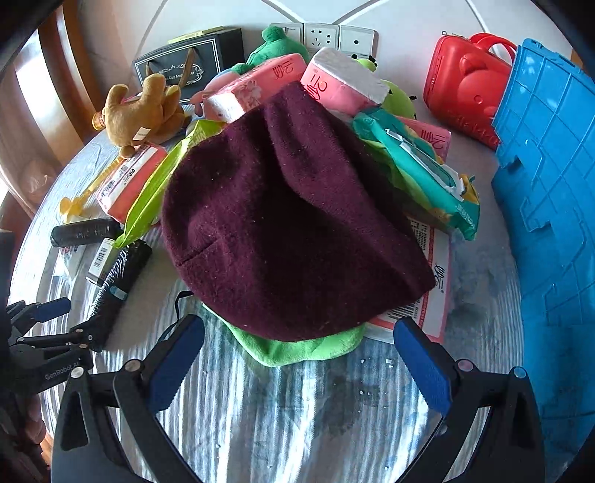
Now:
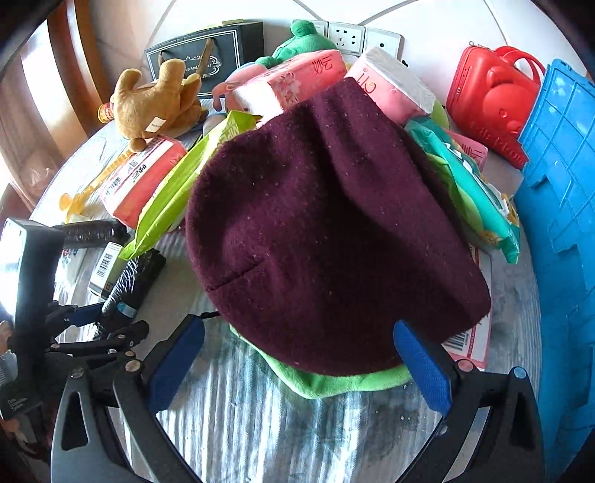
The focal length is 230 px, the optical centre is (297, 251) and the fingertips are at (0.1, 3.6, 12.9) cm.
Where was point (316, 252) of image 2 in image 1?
[253, 230]
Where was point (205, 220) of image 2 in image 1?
[175, 210]
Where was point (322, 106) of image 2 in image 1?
[269, 110]
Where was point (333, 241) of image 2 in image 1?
[269, 221]
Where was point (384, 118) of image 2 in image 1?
[320, 114]
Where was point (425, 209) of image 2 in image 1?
[351, 189]
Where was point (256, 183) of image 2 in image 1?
[214, 179]
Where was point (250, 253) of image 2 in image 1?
[206, 234]
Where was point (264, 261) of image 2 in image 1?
[216, 239]
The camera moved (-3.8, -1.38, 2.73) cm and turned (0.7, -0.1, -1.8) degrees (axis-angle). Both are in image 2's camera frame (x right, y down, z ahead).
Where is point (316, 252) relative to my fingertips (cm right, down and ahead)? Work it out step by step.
Same point in image 1: (253, 230)
Lens distortion: small
With the camera's turn undone = (253, 230) rotated by (-0.7, 0.1, 1.8) degrees = (254, 231)
Shift in x = 254 - 316 = -62 px
Pixels from centre = 254 - 297 = -43 px
Depth = (focal length * move right - pixels from centre * move ahead) / shift = (230 * (-3.8) - (-43) * 2.73) / (-62) = (-874 - (-117.39)) / (-62) = -756.61 / (-62) = 12.2 cm
Right of the camera = (x - centre x) * depth / focal length = (316 - 297) * 12.2 / 230 = 1.0 cm
Down from the camera = (y - centre y) * depth / focal length = (252 - 251) * 12.2 / 230 = 0.1 cm
Offset = (right, down, depth) - fingertips = (1.0, 0.1, 12.2) - (0.1, 3.6, 12.9) = (0.9, -3.5, -0.7) cm
Between the fingers? no
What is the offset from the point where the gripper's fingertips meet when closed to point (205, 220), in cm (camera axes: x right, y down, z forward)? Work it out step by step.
Same point in image 1: (175, 210)
Lens distortion: too large to triangulate
Depth by eye ~ 13.8 cm
Right of the camera ~ -5.8 cm
Down from the camera ~ -2.0 cm
Offset = (right, down, depth) - fingertips = (-5.8, -2.0, 13.8) - (0.1, 3.6, 12.9) = (-5.9, -5.6, 0.9) cm
Between the fingers? no
